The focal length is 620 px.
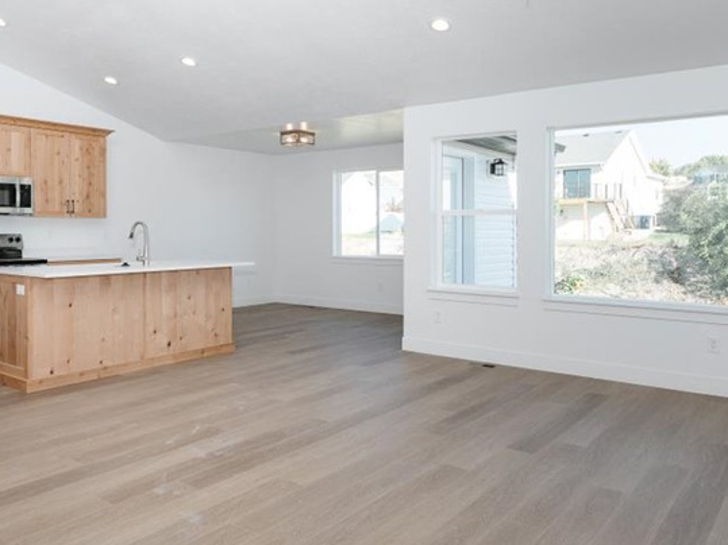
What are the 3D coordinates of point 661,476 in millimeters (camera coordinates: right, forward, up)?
(1552, 3304, -1067)

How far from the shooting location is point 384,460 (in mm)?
3447

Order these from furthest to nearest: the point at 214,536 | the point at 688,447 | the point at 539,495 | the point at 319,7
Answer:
the point at 319,7 > the point at 688,447 > the point at 539,495 > the point at 214,536

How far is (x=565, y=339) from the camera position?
18.4ft

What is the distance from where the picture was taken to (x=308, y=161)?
10166 mm

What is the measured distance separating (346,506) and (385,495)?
0.73 feet

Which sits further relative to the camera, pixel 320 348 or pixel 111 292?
pixel 320 348

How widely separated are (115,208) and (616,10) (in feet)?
21.6

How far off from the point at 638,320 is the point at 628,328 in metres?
0.10

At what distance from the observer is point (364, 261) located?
9.59 meters

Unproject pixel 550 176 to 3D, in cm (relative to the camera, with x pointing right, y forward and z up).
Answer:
(169, 565, 89)

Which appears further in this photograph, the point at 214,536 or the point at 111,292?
the point at 111,292

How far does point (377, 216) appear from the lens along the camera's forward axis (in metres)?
9.58

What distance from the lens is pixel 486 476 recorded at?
10.7 ft

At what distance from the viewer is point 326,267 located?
33.0ft

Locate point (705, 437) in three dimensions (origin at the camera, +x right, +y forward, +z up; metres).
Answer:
(2.12, 3.92, -1.02)

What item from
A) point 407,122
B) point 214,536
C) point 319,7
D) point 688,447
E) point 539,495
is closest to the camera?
point 214,536

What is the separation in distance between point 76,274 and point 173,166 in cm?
439

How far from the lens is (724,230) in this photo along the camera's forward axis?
4.96 m

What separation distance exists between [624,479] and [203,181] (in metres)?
7.71

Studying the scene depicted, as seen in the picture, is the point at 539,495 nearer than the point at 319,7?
Yes

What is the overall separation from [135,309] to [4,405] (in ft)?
4.59

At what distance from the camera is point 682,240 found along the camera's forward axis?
516 cm
